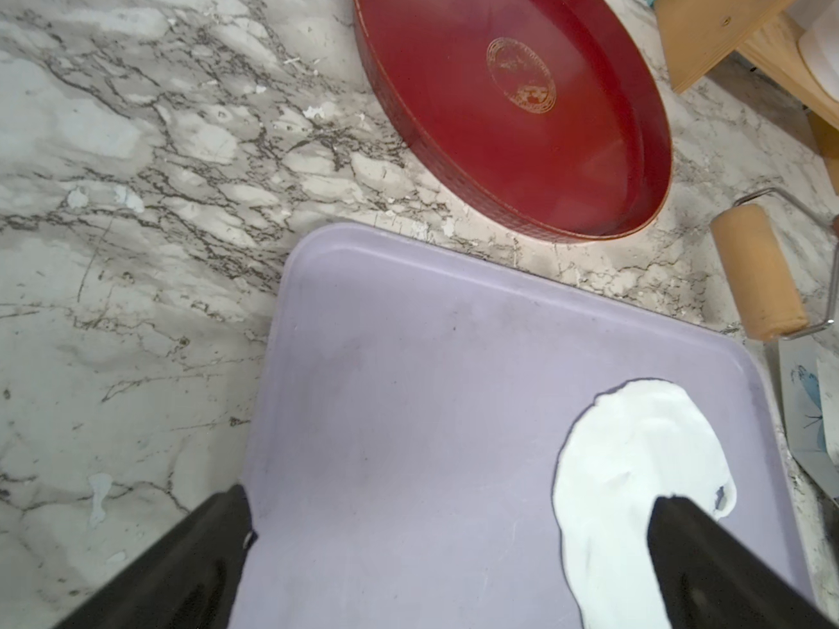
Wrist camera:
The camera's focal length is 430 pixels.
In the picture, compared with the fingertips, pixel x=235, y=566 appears lower.
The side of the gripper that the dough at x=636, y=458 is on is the right.
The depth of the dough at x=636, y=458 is 27 centimeters.
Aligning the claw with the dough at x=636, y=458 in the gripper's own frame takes 12 centimeters right and 13 centimeters down.
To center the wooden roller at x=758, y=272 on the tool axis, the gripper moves 22 centimeters right and 5 centimeters down.
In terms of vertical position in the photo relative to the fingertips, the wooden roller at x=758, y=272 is further up.
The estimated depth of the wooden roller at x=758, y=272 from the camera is 31 centimeters.
